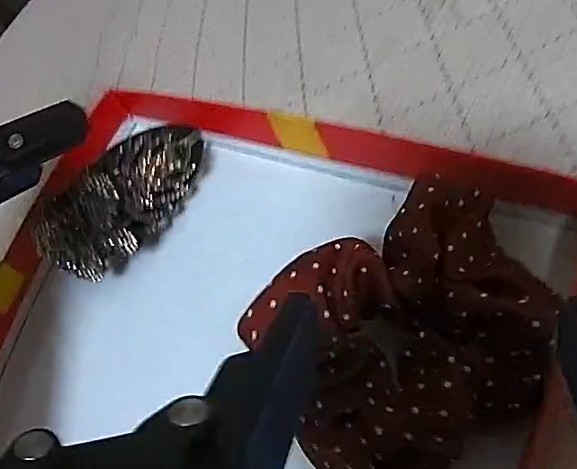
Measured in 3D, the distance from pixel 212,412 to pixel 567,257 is 125 mm.
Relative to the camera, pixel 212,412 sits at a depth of 85 mm.
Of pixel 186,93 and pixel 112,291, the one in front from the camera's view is pixel 112,291.
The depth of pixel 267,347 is 102 mm.
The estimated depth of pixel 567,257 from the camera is 158 mm.
